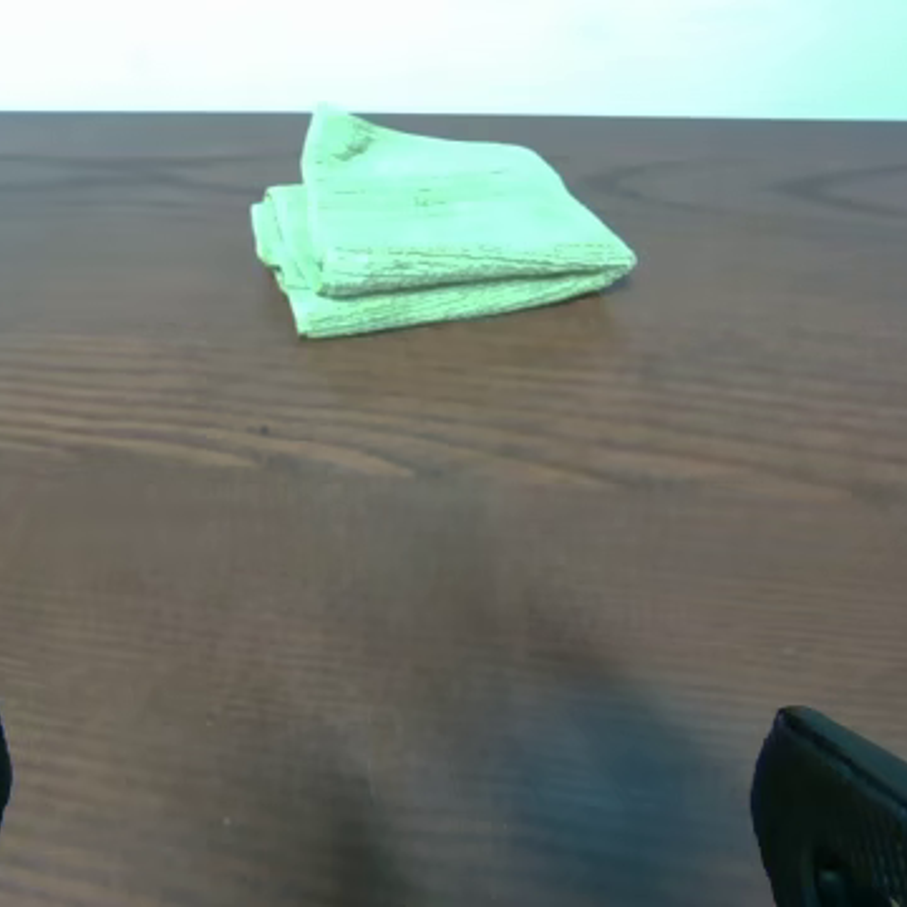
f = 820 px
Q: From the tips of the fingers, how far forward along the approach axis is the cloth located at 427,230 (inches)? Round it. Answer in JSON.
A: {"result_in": 12}
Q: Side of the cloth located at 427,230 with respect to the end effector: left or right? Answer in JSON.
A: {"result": "right"}
